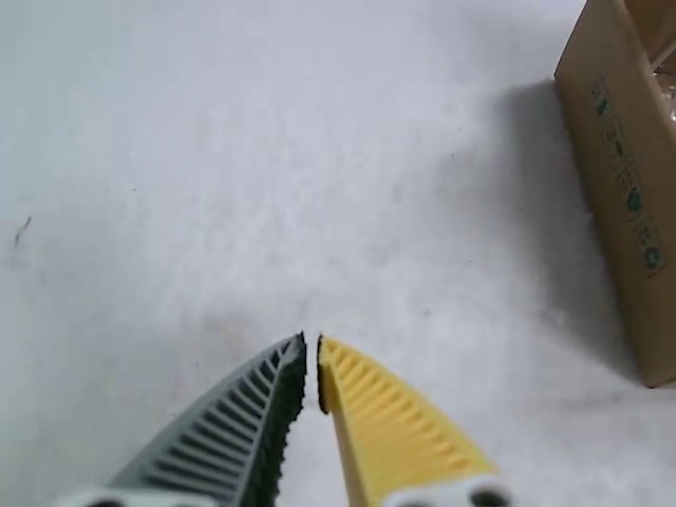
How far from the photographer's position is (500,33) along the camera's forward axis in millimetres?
271

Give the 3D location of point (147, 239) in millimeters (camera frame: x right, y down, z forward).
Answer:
(-86, -7, 213)

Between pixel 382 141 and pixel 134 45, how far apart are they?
15.6cm

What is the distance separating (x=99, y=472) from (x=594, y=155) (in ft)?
0.769

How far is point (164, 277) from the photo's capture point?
8.06 inches

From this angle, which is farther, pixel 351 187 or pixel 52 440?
pixel 351 187

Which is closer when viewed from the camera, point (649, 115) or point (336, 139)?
point (649, 115)

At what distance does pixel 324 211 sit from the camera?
0.218 m

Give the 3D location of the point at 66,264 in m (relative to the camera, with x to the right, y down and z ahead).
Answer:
(-0.119, 0.004, 0.207)

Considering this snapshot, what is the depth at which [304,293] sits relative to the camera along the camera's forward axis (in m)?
0.199

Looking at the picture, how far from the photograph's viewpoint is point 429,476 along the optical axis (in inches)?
3.44

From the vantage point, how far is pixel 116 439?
17.3 cm

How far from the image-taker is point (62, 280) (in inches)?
8.01

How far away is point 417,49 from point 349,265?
14.1 centimetres

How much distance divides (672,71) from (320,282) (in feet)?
0.626

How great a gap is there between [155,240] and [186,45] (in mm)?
128

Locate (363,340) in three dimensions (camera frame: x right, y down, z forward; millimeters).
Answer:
(10, 34, 190)

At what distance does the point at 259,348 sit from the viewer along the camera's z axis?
18.9cm

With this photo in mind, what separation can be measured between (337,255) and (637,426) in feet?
0.426

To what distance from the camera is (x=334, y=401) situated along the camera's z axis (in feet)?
0.382
